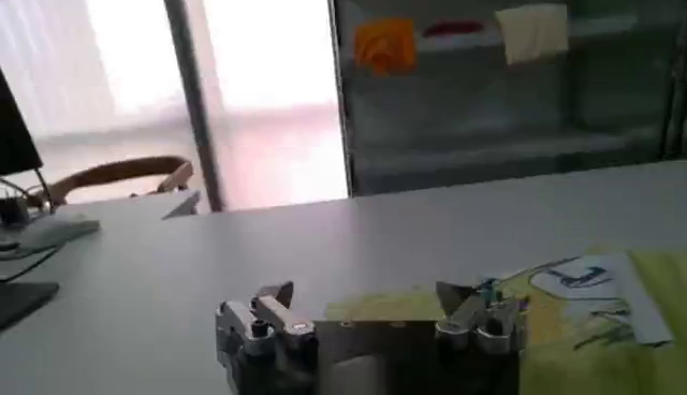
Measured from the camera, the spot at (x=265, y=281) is 37.3 cm away.
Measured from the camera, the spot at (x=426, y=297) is 31.1 cm away.
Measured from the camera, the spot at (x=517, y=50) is 105.2 cm away.
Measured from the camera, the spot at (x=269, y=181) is 176.0 cm away.
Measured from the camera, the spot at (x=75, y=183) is 153.7 cm away.
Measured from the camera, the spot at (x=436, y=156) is 115.3 cm away.
